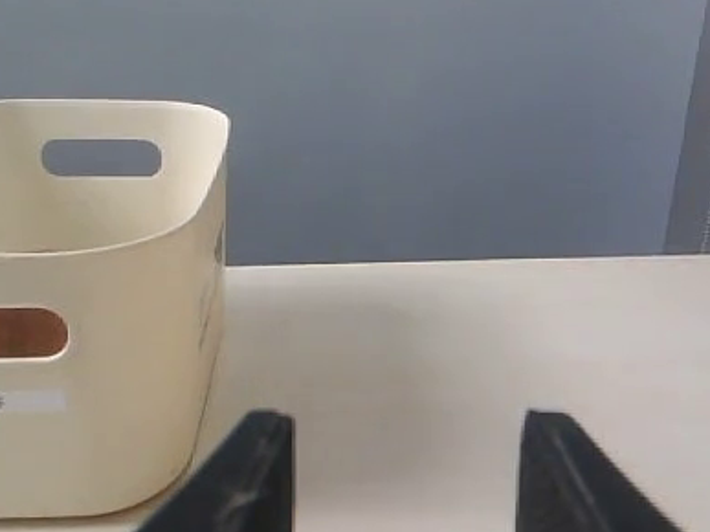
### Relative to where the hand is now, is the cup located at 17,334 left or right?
Left.

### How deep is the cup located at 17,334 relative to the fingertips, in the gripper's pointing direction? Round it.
Approximately 0.35 m.

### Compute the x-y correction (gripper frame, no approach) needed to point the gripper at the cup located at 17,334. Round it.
Left by 0.21 m, down by 0.15 m.

